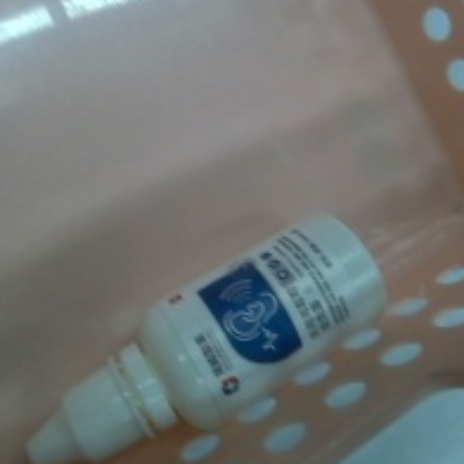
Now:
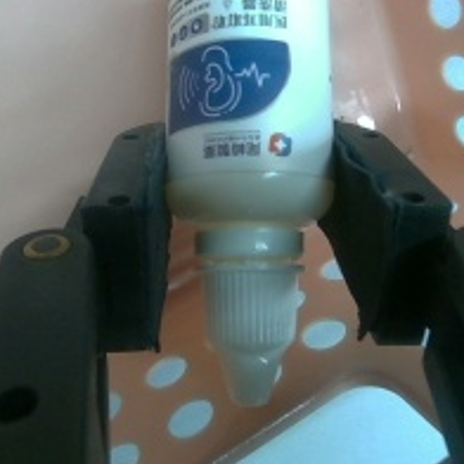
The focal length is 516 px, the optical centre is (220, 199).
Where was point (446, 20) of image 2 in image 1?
out of view
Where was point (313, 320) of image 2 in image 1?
[390, 347]
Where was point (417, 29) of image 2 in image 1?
[443, 98]
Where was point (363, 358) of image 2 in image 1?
[441, 367]
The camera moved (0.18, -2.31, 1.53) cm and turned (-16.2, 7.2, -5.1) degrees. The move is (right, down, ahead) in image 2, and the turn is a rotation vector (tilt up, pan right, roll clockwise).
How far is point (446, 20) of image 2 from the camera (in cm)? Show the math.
Same point in image 1: out of view, so can't triangulate
Estimated depth ≈ 11.5 cm
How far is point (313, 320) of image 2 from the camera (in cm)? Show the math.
Same point in image 1: (390, 347)
Lens distortion: small
With the camera's turn undone = (390, 347) rotated by (16.2, -7.2, 5.1) degrees = (308, 206)
Disparity in y = 206 - 320 = -114 px
Pixels from centre = 206 - 199 = 7 px
Depth = (focal length * move down - pixels from centre * move ahead) / disparity = (516 * (-2.31) - 7 * 1.53) / (-114) = (-1191.96 - 10.71) / (-114) = -1202.67 / (-114) = 10.5 cm
